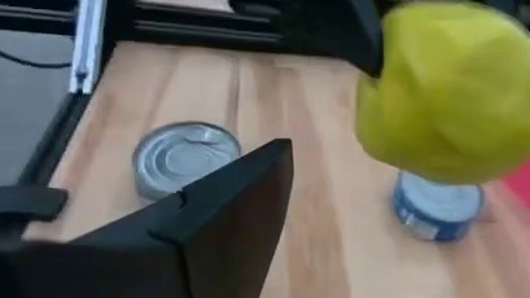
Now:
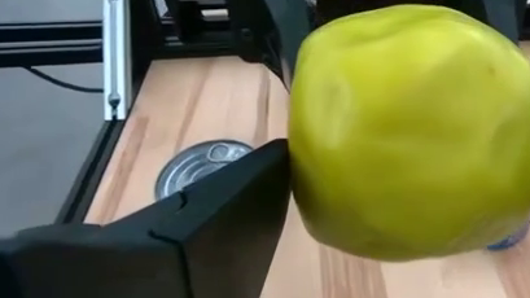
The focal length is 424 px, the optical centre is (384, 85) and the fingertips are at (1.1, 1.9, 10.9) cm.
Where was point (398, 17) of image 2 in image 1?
[457, 11]
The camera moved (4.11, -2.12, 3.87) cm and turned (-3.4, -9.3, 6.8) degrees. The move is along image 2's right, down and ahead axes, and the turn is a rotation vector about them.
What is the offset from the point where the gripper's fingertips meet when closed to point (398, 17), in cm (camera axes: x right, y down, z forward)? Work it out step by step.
In image 1: (457, 11)
Lens distortion: small
Corrected for the turn = (457, 11) rotated by (3.4, 9.3, -6.8) degrees = (520, -32)
Parallax in x = 520 − 398 = 122 px
Pixels from centre = 520 − 384 = 136 px
Depth = (focal length × move right − pixels from centre × move ahead) / parallax = (424 × 4.11 − 136 × 3.87) / 122 = (1742.64 − 526.32) / 122 = 1216.32 / 122 = 10.0 cm
Right of the camera = (x − centre x) × depth / focal length = (398 − 384) × 10.0 / 424 = 0.3 cm
Down from the camera = (y − centre y) × depth / focal length = (17 − 85) × 10.0 / 424 = -1.6 cm
Offset = (right, down, depth) − fingertips = (0.3, -1.6, 10.0) − (1.1, 1.9, 10.9) = (-0.8, -3.5, -0.9) cm
Would closing now pinch that exact spot? no
